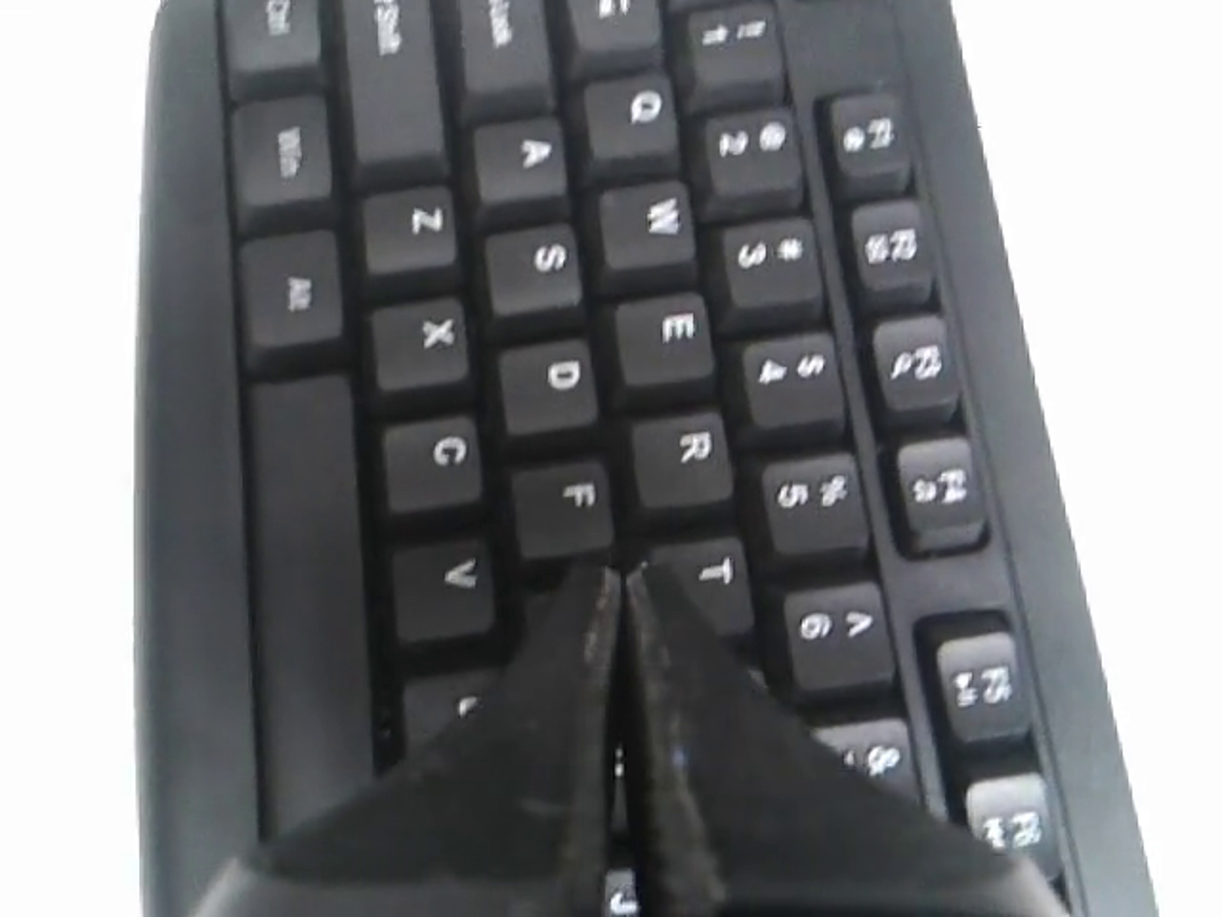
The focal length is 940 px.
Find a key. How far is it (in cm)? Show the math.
Pixel: (281, 148)
Endpoints: (275, 101), (287, 228)
Size in pixels = sqrt((287 - 275)**2 + (228 - 101)**2) = 128 px
Real size ~ 2.2 cm
Depth = focal length * real size / size in pixels = 940 * 2.2 / 128 = 16.2 cm
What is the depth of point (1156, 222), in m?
0.173
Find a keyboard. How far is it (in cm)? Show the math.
Pixel: (524, 287)
Endpoints: (140, 458), (1051, 458)
Size in pixels = 1051 - 140 = 911 px
Real size ~ 14.3 cm
Depth = focal length * real size / size in pixels = 940 * 14.3 / 911 = 14.8 cm
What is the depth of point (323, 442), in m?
0.146
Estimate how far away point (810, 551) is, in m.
0.139
